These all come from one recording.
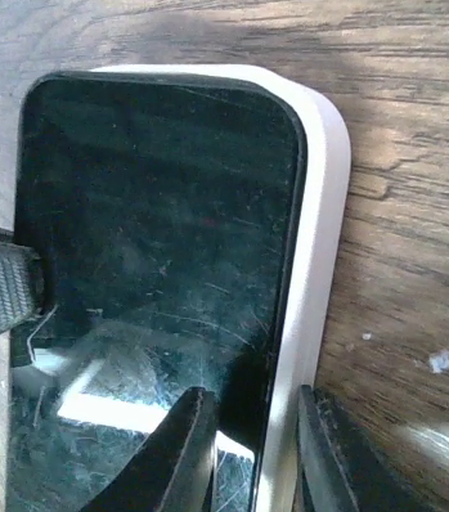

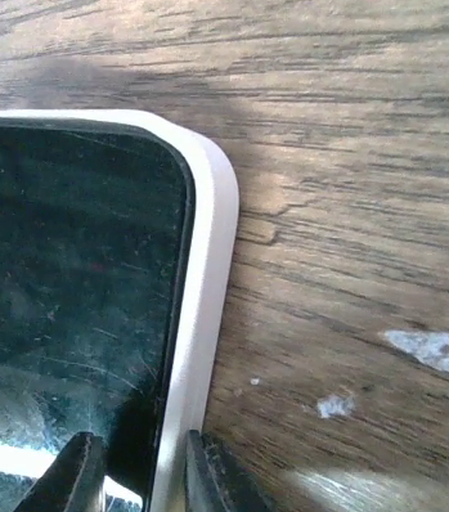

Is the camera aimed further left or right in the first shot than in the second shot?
left
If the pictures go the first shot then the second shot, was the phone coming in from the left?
no
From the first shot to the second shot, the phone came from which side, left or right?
right
